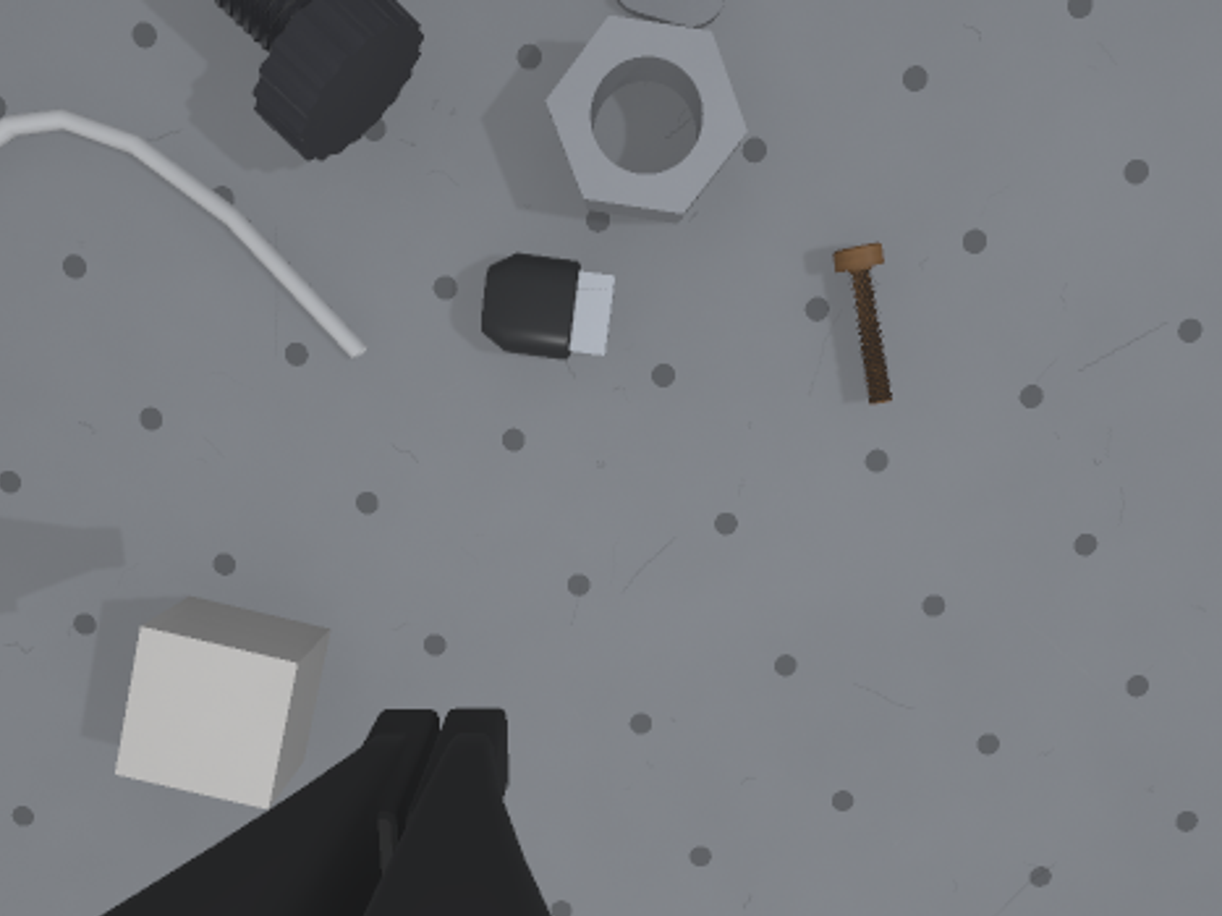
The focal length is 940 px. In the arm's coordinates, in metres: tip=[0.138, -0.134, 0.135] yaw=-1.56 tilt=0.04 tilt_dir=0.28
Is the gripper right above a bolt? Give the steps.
Bolt: pixel (867, 315)
Where the gripper would land: (538, 527)
Error right in the picture: about 0.080 m
Error up in the picture: about 0.051 m
Picture right, in the arm's axes = (cos(yaw), sin(yaw)) = (cos(-1.56), sin(-1.56)) = (0.011, -1.000)
Picture up, in the arm's axes = (-sin(yaw), cos(yaw)) = (1.000, 0.011)
Move = error right * picture right + error up * picture up = 0.080 * (0.011, -1.000) + 0.051 * (1.000, 0.011) = (0.052, -0.079) m
New position = tip + move = (0.138, -0.134) + (0.052, -0.079) = (0.190, -0.213) m
Length of the move = sqrt(0.052^2 + (-0.079)^2) = 0.095 m
Lined up (within 0.02 m)? 0.095 >= 0.02, so no
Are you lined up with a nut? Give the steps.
Nut: pixel (660, 64)
Where the gripper would land: (538, 527)
Error right in the picture: about 0.031 m
Error up in the picture: about 0.107 m
Picture right, in the arm's axes = (cos(yaw), sin(yaw)) = (cos(-1.56), sin(-1.56)) = (0.011, -1.000)
Picture up, in the arm's axes = (-sin(yaw), cos(yaw)) = (1.000, 0.011)
Move = error right * picture right + error up * picture up = 0.031 * (0.011, -1.000) + 0.107 * (1.000, 0.011) = (0.107, -0.030) m
New position = tip + move = (0.138, -0.134) + (0.107, -0.030) = (0.245, -0.164) m
Length of the move = sqrt(0.107^2 + (-0.030)^2) = 0.111 m
Lined up (within 0.02 m)? 0.111 >= 0.02, so no
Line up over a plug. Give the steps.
Plug: pixel (545, 307)
Where the gripper would land: (538, 527)
Error right in the picture: about 0.005 m
Error up in the picture: about 0.054 m
Picture right, in the arm's axes = (cos(yaw), sin(yaw)) = (cos(-1.56), sin(-1.56)) = (0.011, -1.000)
Picture up, in the arm's axes = (-sin(yaw), cos(yaw)) = (1.000, 0.011)
Move = error right * picture right + error up * picture up = 0.005 * (0.011, -1.000) + 0.054 * (1.000, 0.011) = (0.054, -0.004) m
New position = tip + move = (0.138, -0.134) + (0.054, -0.004) = (0.192, -0.138) m
Length of the move = sqrt(0.054^2 + (-0.004)^2) = 0.054 m
Lined up to begin with (within 0.02 m)? 0.054 >= 0.02, so no
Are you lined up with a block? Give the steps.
Block: pixel (221, 700)
Where the gripper would land: (538, 527)
Error right in the picture: about -0.073 m
Error up in the picture: about -0.035 m
Picture right, in the arm's axes = (cos(yaw), sin(yaw)) = (cos(-1.56), sin(-1.56)) = (0.011, -1.000)
Picture up, in the arm's axes = (-sin(yaw), cos(yaw)) = (1.000, 0.011)
Move = error right * picture right + error up * picture up = -0.073 * (0.011, -1.000) + (-0.035) * (1.000, 0.011) = (-0.036, 0.073) m
New position = tip + move = (0.138, -0.134) + (-0.036, 0.073) = (0.102, -0.061) m
Length of the move = sqrt((-0.036)^2 + 0.073^2) = 0.081 m
Lined up (within 0.02 m)? 0.081 >= 0.02, so no
